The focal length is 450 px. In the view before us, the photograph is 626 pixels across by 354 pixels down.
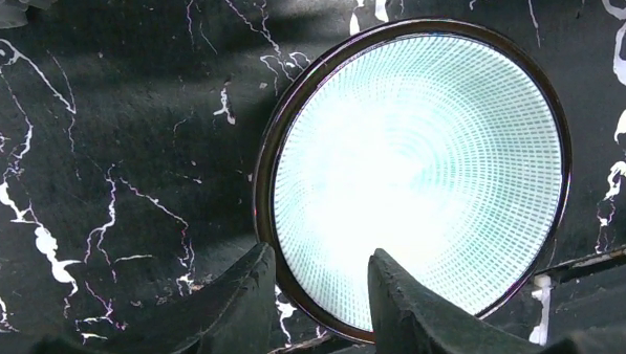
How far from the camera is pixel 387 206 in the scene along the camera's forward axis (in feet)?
0.64

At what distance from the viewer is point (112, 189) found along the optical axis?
0.20m

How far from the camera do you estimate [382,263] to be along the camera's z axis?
12.5 cm

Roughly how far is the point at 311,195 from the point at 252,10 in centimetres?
8.5

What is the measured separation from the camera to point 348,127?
18.2 centimetres

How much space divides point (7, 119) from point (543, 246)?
0.732 ft

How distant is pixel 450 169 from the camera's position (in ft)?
0.63

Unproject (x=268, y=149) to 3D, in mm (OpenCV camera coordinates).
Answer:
(-14, -9, 146)

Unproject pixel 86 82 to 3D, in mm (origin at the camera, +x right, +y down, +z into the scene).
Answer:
(-94, -39, 193)

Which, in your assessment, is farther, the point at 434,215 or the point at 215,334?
the point at 434,215

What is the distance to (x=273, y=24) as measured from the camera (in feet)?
0.67

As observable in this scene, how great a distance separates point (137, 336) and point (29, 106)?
15.5cm

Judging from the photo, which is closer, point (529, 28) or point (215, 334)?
point (215, 334)

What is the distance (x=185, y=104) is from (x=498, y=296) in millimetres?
155

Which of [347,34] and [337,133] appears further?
[347,34]

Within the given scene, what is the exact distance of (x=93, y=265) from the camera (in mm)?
212

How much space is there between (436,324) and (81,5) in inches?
7.21

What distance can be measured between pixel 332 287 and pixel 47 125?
13.7 cm

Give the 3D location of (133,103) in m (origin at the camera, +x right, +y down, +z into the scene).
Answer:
(-0.077, -0.032, 0.199)

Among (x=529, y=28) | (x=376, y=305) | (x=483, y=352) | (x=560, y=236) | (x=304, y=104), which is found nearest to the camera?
(x=483, y=352)

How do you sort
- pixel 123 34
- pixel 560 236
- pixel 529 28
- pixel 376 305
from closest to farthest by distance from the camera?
1. pixel 376 305
2. pixel 123 34
3. pixel 529 28
4. pixel 560 236

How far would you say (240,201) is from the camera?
21.8cm

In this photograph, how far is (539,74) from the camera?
0.519 ft
